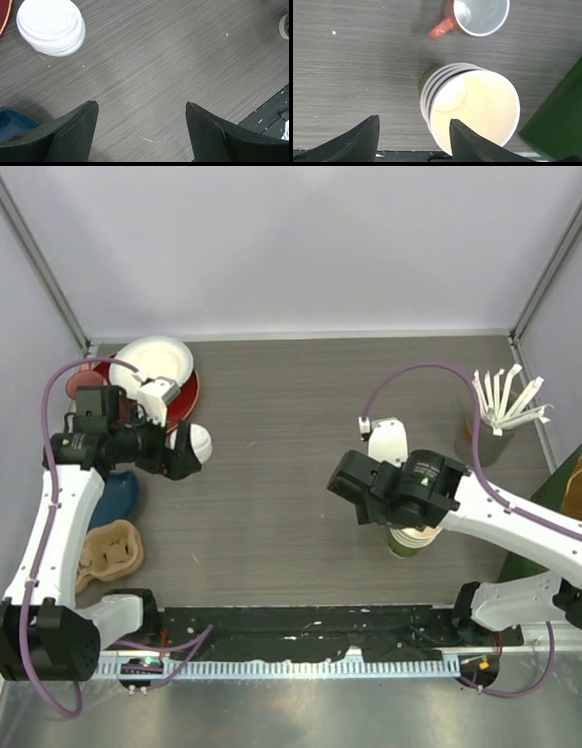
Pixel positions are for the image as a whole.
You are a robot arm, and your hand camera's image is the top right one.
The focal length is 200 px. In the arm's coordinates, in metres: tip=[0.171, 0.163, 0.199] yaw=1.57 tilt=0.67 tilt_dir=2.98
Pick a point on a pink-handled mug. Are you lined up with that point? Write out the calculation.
Pink-handled mug: at (478, 6)
Where the gripper would land if lowered straight down: (401, 86)
Offset right in the image ≈ 0.108 m
Offset up in the image ≈ 0.118 m
Image right, in the arm's axes = (cos(yaw), sin(yaw)) = (cos(1.57), sin(1.57)) = (0.001, 1.000)
Image up, in the arm's axes = (-sin(yaw), cos(yaw)) = (-1.000, 0.001)
Move = offset right × image right + offset up × image up = 0.108 × (0.001, 1.000) + 0.118 × (-1.000, 0.001) = (-0.118, 0.108) m
New position = tip + move = (0.171, 0.163) + (-0.118, 0.108) = (0.053, 0.271) m
Distance to move = √((-0.118)² + 0.108²) = 0.160 m
Lined up (within 0.02 m)? 0.160 ≥ 0.02, so no
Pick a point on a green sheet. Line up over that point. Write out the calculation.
Green sheet: at (562, 115)
Where the gripper would land if lowered straight down: (401, 86)
Offset right in the image ≈ 0.264 m
Offset up in the image ≈ -0.046 m
Image right, in the arm's axes = (cos(yaw), sin(yaw)) = (cos(1.57), sin(1.57)) = (0.001, 1.000)
Image up, in the arm's axes = (-sin(yaw), cos(yaw)) = (-1.000, 0.001)
Move = offset right × image right + offset up × image up = 0.264 × (0.001, 1.000) + (-0.046) × (-1.000, 0.001) = (0.046, 0.264) m
New position = tip + move = (0.171, 0.163) + (0.046, 0.264) = (0.217, 0.427) m
Distance to move = √(0.046² + 0.264²) = 0.268 m
Lined up to begin with (within 0.02 m)? 0.268 ≥ 0.02, so no
